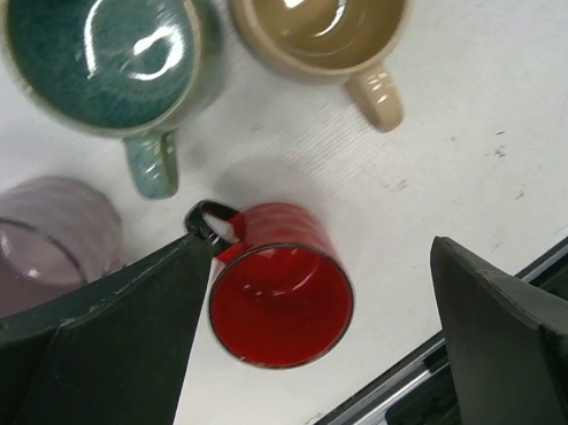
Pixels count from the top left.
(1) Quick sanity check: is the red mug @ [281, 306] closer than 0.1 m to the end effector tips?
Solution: no
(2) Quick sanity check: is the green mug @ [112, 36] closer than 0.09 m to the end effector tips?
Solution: no
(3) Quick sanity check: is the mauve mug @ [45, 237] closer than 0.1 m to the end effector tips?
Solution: no
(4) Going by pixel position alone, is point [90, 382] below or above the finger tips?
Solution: below
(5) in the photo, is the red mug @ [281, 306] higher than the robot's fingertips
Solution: no
